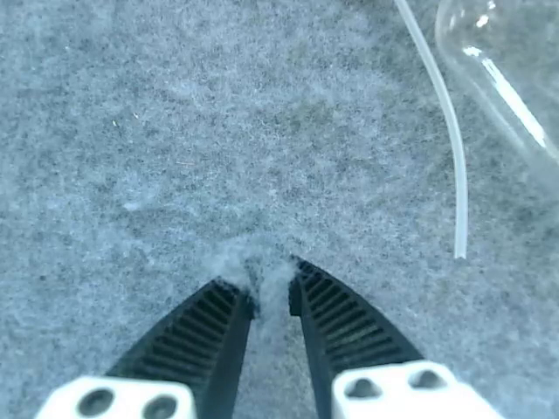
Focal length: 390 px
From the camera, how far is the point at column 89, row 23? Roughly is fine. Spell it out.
fifteen centimetres
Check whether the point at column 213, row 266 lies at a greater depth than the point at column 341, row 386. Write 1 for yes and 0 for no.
1
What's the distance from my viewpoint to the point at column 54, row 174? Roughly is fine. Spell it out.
fifteen centimetres
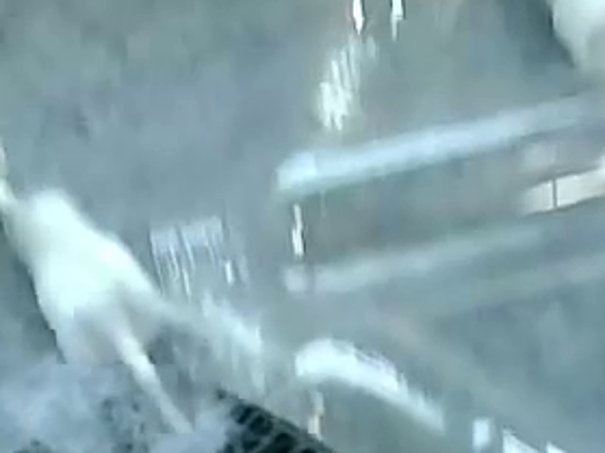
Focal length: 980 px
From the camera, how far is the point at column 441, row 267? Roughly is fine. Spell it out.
twenty-one centimetres
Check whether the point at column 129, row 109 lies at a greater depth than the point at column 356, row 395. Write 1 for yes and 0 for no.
1
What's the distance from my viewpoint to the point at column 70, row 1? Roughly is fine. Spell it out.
twenty-eight centimetres
